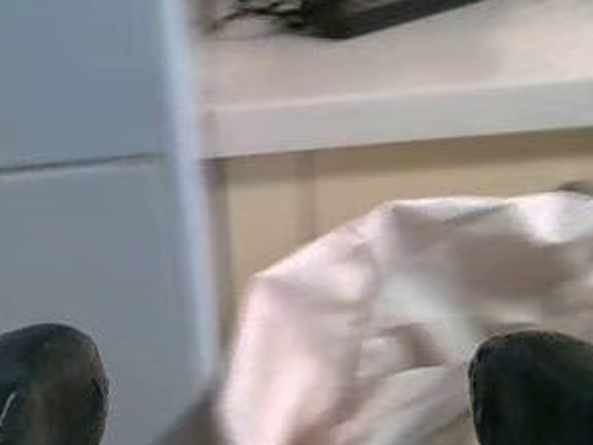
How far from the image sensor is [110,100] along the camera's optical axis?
300 mm

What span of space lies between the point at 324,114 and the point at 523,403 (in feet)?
1.543

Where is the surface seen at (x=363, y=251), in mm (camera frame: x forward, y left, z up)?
(502, -39, -19)

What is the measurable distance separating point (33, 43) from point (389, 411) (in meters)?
0.230

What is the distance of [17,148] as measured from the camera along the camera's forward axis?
30.3 cm

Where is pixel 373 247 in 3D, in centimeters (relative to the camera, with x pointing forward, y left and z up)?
(50.6, -4.6, -1.6)

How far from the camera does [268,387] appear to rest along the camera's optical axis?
384 mm

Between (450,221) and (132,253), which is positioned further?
(450,221)

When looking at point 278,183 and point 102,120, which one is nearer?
point 102,120

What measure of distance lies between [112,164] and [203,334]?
0.092 metres

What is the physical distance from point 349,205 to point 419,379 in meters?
0.212

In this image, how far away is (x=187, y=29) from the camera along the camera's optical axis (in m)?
0.307

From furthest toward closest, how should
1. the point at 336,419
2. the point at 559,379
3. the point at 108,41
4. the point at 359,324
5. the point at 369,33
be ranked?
the point at 369,33 > the point at 359,324 > the point at 336,419 > the point at 108,41 > the point at 559,379

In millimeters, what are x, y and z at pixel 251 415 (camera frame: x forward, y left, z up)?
(357, 20, -85)

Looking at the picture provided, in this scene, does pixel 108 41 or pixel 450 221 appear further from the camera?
pixel 450 221

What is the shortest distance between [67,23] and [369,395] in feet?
0.794

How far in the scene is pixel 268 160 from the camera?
1.875 feet

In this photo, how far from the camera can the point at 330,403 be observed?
16.92 inches

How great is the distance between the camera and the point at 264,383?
0.382 m

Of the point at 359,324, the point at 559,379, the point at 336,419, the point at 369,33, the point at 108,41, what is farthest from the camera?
the point at 369,33

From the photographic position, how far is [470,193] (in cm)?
59.5

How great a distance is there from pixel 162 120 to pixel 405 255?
9.92 inches

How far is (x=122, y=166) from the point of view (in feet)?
1.027
